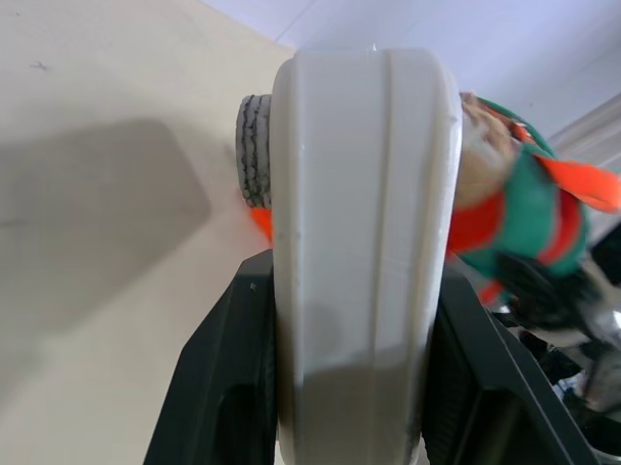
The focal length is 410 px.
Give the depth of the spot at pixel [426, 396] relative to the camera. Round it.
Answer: 7 cm.
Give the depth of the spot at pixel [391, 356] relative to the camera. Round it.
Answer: 7 cm.
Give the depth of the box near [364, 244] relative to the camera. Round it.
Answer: 6 cm.
